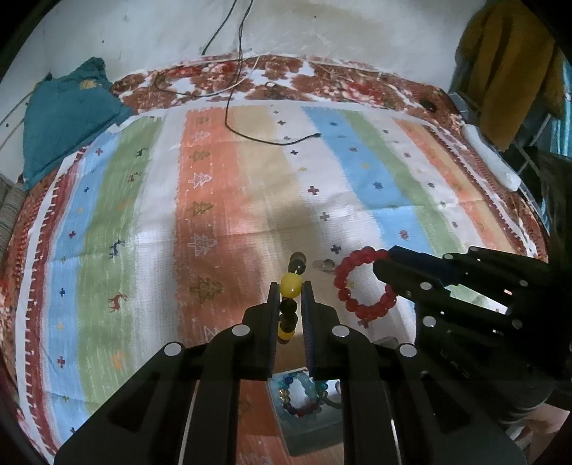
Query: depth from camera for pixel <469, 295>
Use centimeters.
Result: roughly 30.8 cm
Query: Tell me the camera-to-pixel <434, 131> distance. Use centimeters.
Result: roughly 69.2 cm
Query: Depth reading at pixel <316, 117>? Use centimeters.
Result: roughly 53.1 cm
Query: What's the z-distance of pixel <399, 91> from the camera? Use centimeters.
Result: roughly 74.6 cm
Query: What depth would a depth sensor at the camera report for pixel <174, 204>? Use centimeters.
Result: roughly 31.6 cm
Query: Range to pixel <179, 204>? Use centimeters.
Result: roughly 31.9 cm
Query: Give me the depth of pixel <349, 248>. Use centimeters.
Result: roughly 32.7 cm
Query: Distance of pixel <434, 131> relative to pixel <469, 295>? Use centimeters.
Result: roughly 71.9 cm
